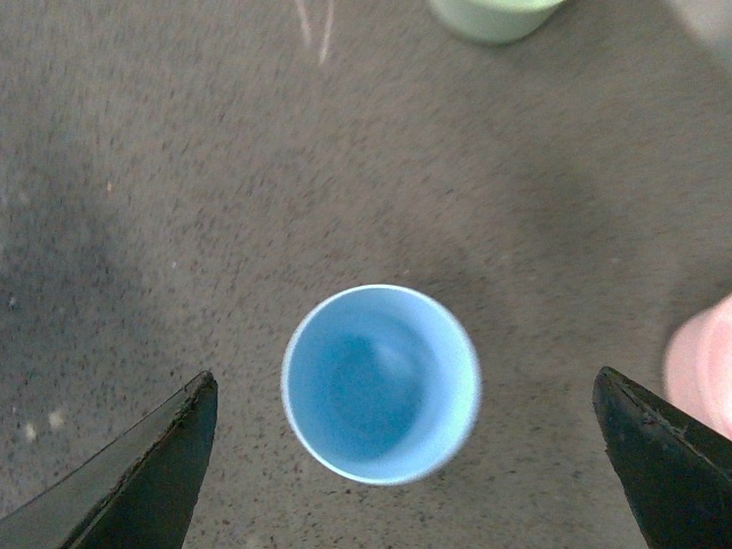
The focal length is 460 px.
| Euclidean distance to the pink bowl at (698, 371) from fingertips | 10.4 inches. |
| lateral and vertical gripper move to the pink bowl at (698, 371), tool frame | 7.6 inches right; 4.6 inches down. |
